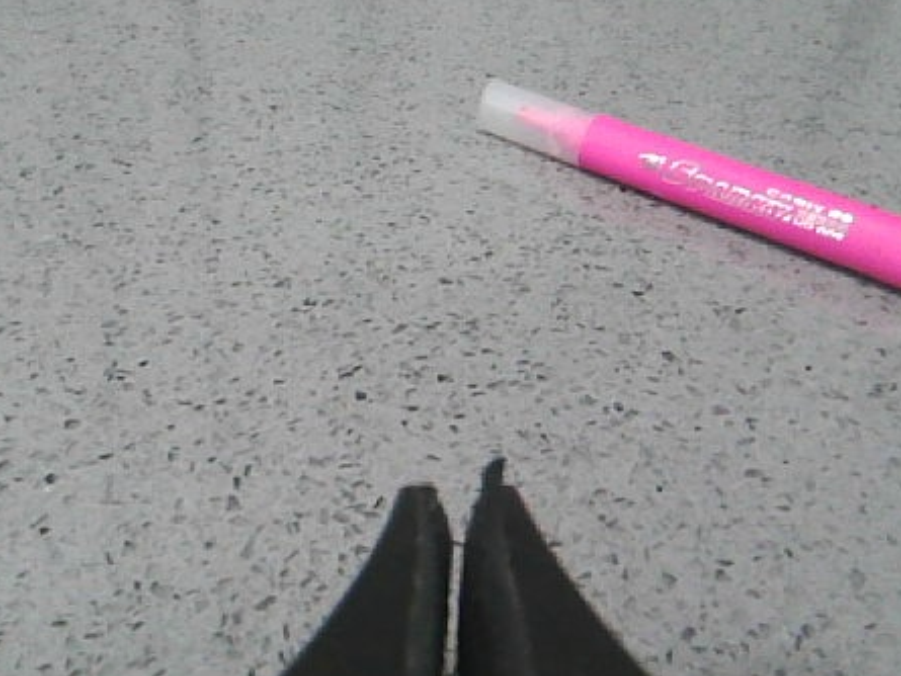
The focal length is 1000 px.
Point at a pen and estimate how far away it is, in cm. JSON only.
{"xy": [897, 251], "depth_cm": 23.4}
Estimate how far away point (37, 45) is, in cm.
33.5
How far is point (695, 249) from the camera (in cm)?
25.2
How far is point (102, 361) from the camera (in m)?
0.20
